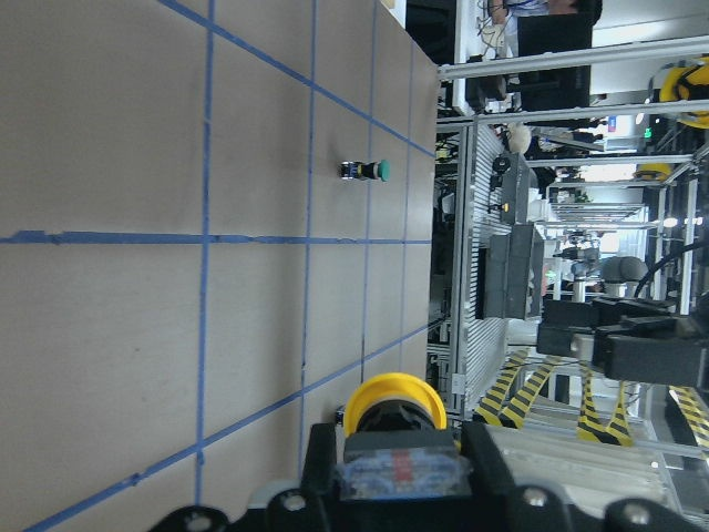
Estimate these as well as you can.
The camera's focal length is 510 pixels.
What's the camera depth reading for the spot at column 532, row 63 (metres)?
The spot at column 532, row 63 appears at a camera distance of 1.308 metres.
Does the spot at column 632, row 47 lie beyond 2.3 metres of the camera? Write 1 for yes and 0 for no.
0
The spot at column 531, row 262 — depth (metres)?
From the viewpoint of this photo, the spot at column 531, row 262 is 2.169 metres away.
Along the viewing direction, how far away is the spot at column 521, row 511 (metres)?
The spot at column 521, row 511 appears at a camera distance of 0.107 metres.
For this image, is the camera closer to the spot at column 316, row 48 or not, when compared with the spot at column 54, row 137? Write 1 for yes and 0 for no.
0
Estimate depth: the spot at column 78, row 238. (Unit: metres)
Relative to the camera, the spot at column 78, row 238 sits at a depth of 0.440 metres.
